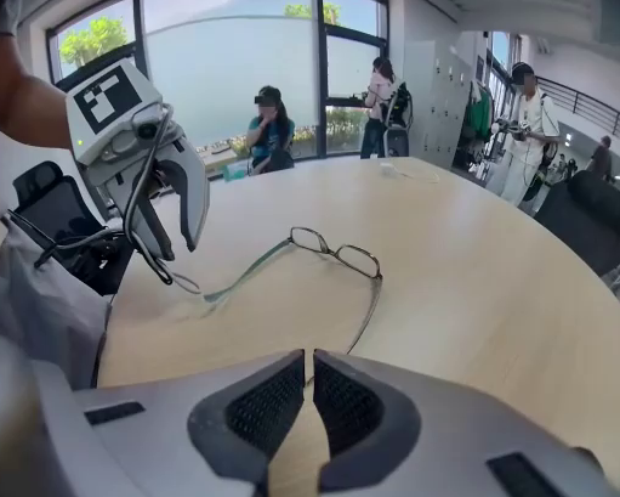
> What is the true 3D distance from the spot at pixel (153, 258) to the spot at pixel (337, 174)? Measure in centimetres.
approximately 48.6 cm
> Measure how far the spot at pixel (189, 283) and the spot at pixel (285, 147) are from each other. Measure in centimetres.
approximately 159.8 cm
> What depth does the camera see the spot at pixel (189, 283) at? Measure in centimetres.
approximately 22.8 cm
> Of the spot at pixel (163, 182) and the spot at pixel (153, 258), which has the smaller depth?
the spot at pixel (153, 258)
